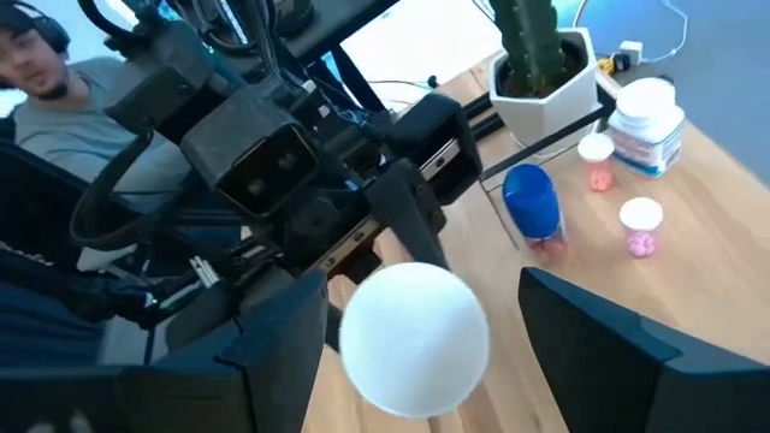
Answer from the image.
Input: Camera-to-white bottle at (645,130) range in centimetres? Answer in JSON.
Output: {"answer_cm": 31.6}
